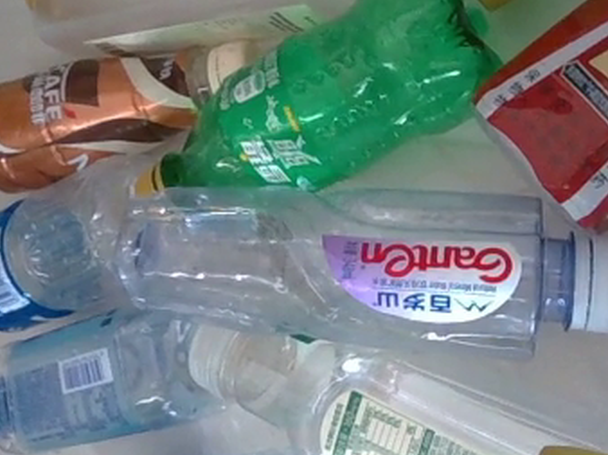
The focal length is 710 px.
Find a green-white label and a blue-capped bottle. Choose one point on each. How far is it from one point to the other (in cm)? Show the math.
Green-white label: at (376, 450), depth ≈ 23.2 cm
Blue-capped bottle: at (114, 374), depth ≈ 30.2 cm
Offset in the image plane ≈ 10.0 cm
Depth offset = 30.2 - 23.2 = 7.0 cm
Distance = √(offset in the image plane² + depth offset²) = √(10.0² + 7.0²) = 12.2 cm
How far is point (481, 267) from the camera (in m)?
0.220
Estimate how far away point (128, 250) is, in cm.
27.5
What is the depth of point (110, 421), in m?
0.306
